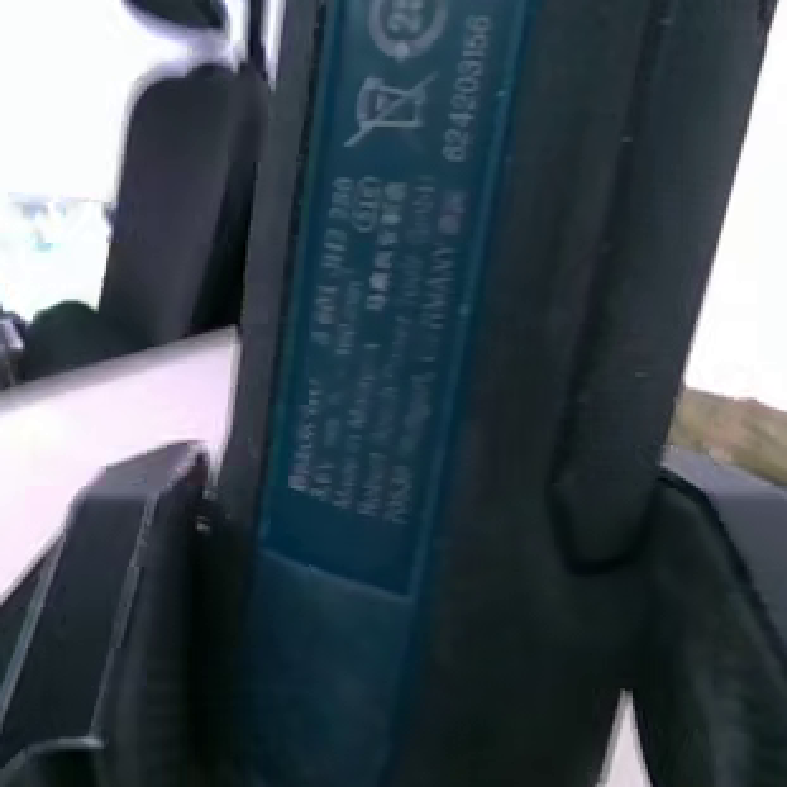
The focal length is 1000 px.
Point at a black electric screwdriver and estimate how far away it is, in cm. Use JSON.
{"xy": [530, 16], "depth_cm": 6.2}
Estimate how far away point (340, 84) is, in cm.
6.8
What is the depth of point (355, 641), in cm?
7.5
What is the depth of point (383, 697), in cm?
7.6
